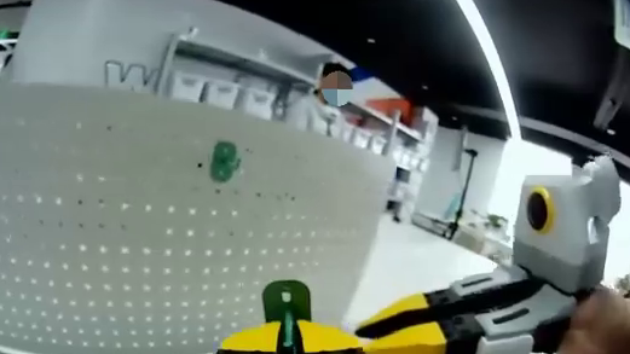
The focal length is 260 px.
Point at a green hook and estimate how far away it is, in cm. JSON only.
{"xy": [224, 161], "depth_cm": 27.4}
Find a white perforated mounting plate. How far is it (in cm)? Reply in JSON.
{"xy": [123, 221], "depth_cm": 23.4}
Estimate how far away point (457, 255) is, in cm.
125.6
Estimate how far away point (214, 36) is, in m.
2.276
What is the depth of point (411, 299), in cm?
14.2
